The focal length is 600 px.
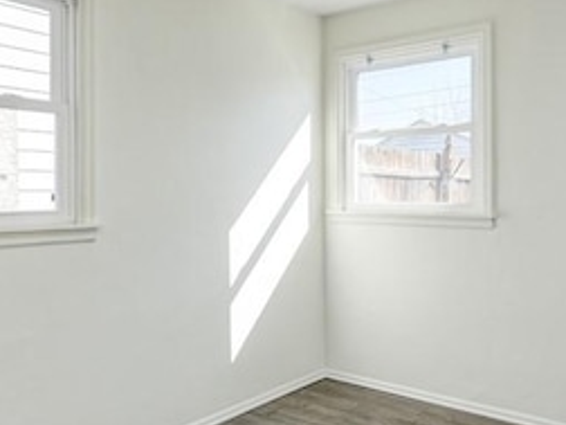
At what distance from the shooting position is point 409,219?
3.62 m

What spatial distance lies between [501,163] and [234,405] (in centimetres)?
203

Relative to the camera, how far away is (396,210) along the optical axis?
369 cm

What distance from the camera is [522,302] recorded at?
319 cm

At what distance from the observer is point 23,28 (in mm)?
2594

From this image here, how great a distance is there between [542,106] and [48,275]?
2550mm

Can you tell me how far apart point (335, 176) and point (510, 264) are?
1.30 m

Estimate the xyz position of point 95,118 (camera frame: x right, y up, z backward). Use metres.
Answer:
(-0.83, 0.43, -2.75)

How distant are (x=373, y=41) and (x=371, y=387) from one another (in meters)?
2.21

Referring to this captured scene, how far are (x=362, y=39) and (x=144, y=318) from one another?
7.15 feet

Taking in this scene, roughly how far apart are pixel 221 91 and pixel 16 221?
1.30 meters

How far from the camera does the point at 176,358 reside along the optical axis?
314cm

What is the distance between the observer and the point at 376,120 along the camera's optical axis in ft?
12.6

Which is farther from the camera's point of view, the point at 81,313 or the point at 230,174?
the point at 230,174

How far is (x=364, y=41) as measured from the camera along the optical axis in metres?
3.80

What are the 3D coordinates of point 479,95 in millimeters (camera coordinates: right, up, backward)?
(1124, 666, -3313)

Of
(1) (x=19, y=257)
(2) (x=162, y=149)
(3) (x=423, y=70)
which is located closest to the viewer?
(1) (x=19, y=257)

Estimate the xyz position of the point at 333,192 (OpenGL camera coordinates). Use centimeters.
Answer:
(35, 14, -402)

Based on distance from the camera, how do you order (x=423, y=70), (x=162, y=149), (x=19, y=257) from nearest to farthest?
(x=19, y=257)
(x=162, y=149)
(x=423, y=70)

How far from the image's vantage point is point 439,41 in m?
3.46

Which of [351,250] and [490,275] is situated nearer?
[490,275]

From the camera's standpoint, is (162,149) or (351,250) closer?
(162,149)

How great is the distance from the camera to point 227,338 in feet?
11.3
